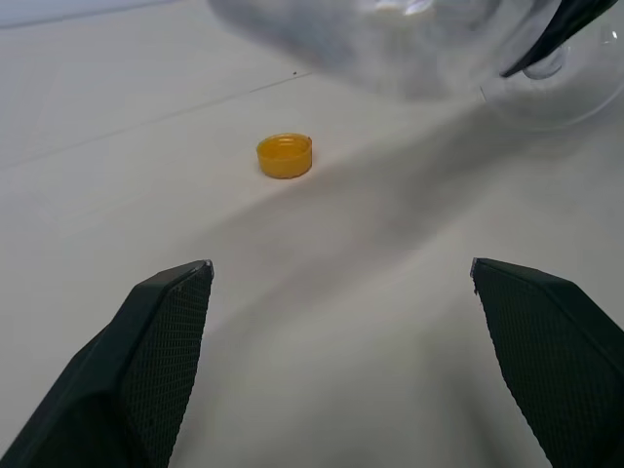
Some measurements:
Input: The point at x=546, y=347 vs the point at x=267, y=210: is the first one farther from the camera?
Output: no
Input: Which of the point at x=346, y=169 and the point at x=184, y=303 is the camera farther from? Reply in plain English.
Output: The point at x=346, y=169 is deeper.
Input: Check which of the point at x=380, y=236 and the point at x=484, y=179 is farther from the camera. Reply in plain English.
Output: My answer is the point at x=484, y=179.
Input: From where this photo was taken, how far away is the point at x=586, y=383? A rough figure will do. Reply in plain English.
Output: 0.06 m from the camera.
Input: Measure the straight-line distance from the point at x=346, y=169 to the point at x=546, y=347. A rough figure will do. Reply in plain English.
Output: Just about 0.16 m.
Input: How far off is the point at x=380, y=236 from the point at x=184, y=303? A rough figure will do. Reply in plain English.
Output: It's about 0.11 m.
